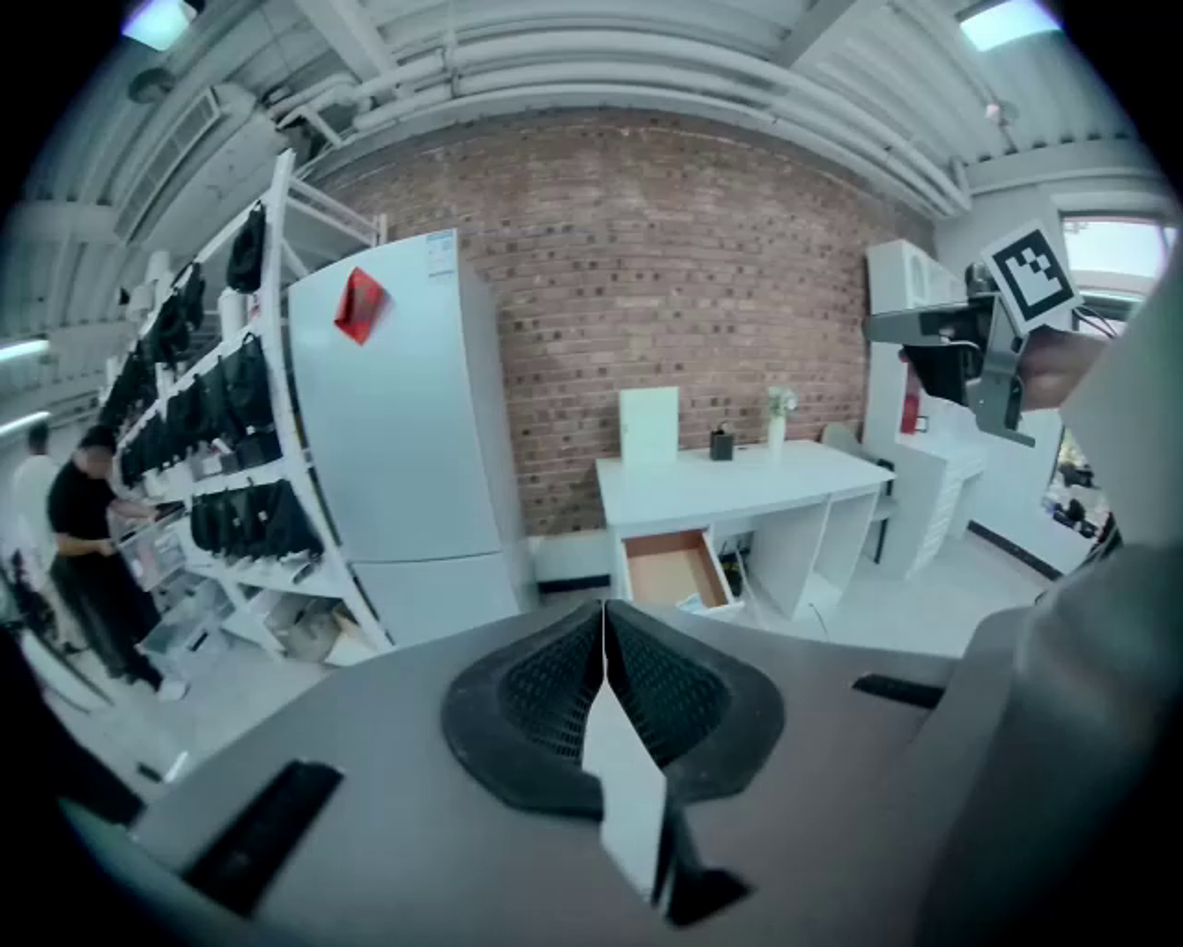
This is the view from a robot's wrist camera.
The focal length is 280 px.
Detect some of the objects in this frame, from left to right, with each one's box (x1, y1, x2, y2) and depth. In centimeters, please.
- white refrigerator: [288, 229, 536, 646], 60.9 cm
- white desk: [597, 442, 893, 616], 94.5 cm
- white flower vase: [767, 414, 787, 461], 117.4 cm

